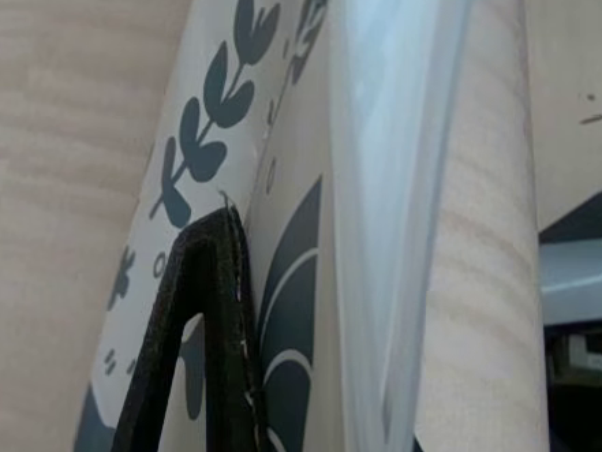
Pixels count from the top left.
The spot at pixel (374, 279) appears at a camera distance of 80 mm.
From where the picture was taken, the spot at pixel (302, 228) is about 89 mm away.
When the spot at pixel (548, 127) and the spot at pixel (292, 307) are compared by camera distance, the farther is the spot at pixel (548, 127).
In this photo, of the spot at pixel (397, 302) and the spot at pixel (519, 148), the one closer to the camera is the spot at pixel (397, 302).
distance from the spot at pixel (548, 127) to the spot at pixel (302, 228) is roughly 1148 mm
